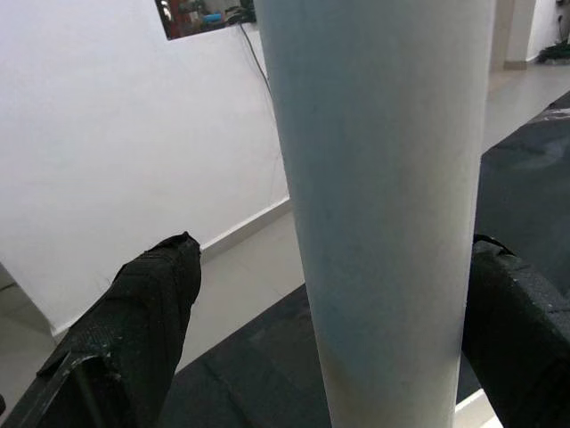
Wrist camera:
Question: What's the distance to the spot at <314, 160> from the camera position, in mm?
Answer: Roughly 62 mm.

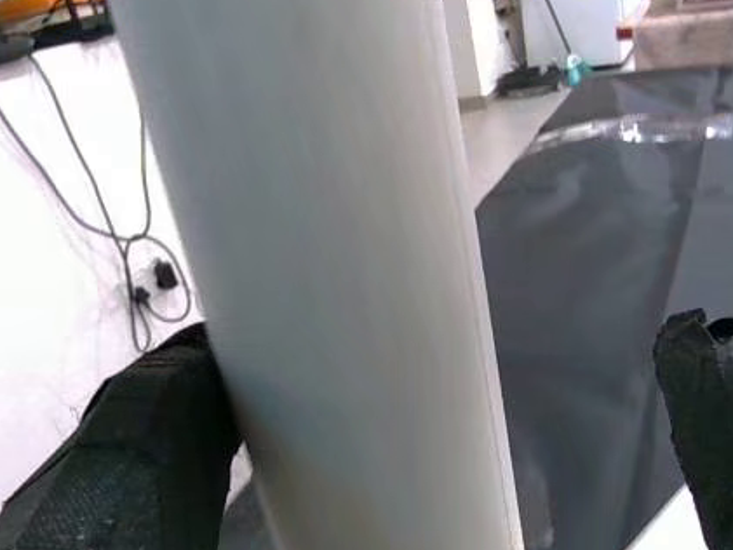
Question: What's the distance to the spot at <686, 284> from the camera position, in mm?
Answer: Roughly 362 mm.

